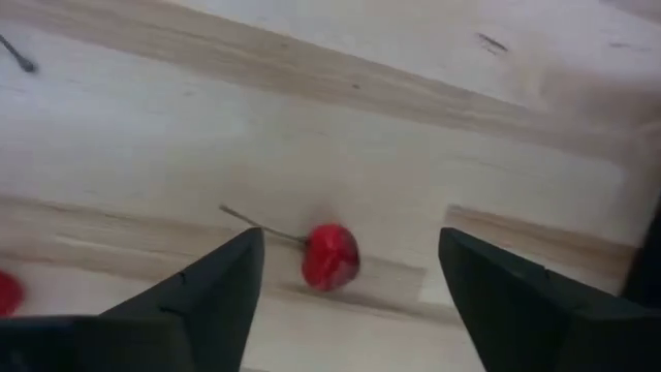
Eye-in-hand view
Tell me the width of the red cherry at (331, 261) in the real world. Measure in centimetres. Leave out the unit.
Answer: 2.0
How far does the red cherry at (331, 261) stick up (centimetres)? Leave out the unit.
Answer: 1.7
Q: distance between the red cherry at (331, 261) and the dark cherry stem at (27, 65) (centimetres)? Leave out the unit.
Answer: 11.9
